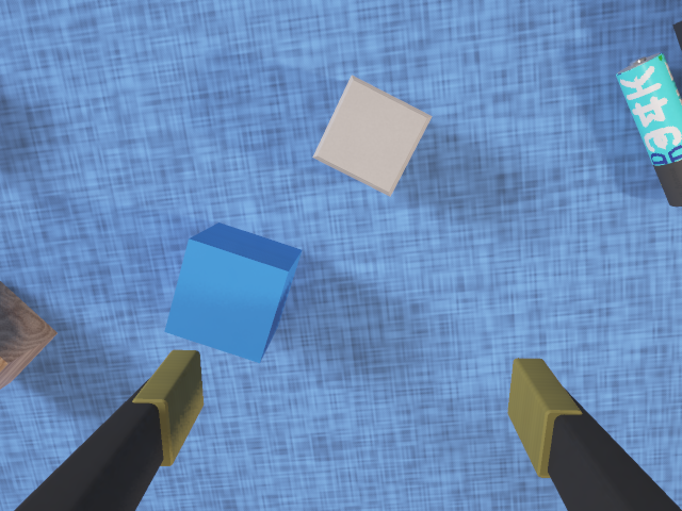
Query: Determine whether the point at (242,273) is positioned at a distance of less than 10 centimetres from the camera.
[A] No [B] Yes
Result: A
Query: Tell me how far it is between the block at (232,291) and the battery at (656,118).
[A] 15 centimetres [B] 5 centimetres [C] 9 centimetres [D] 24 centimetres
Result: A
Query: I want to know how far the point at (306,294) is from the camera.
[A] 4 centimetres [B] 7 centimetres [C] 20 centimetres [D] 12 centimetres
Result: C
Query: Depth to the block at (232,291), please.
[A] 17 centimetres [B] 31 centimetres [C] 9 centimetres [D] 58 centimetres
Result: A
